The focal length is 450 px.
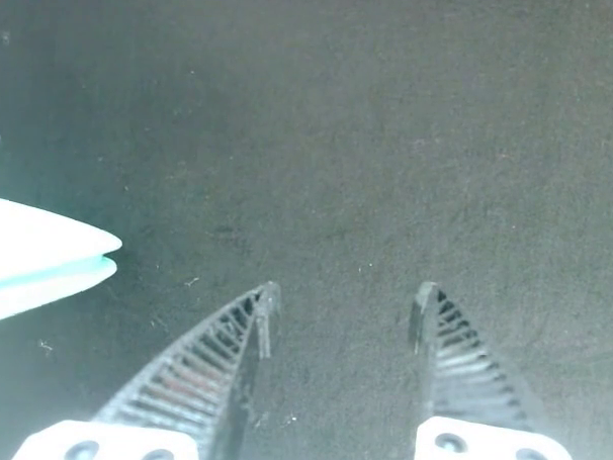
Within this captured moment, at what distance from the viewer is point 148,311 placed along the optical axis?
0.263 m

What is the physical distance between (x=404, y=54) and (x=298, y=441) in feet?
0.750

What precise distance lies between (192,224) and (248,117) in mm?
69

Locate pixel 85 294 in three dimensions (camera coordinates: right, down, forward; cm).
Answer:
(-12.7, 3.7, 26.4)

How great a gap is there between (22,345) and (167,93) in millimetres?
167

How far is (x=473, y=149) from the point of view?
259mm

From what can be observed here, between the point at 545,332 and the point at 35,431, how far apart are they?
0.979 feet

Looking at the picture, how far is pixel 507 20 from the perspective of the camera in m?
0.258

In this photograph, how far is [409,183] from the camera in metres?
0.260

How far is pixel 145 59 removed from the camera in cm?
26.3

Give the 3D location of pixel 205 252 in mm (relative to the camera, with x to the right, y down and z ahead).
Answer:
(-58, 13, 262)

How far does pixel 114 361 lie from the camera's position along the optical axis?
264 mm

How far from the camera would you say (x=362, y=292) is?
26.0 cm

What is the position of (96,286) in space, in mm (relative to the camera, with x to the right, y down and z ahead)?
(-120, 33, 264)

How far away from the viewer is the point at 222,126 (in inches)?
10.32

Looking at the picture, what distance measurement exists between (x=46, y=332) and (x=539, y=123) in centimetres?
30.6

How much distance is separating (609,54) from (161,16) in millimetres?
255

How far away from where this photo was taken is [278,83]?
0.858 feet
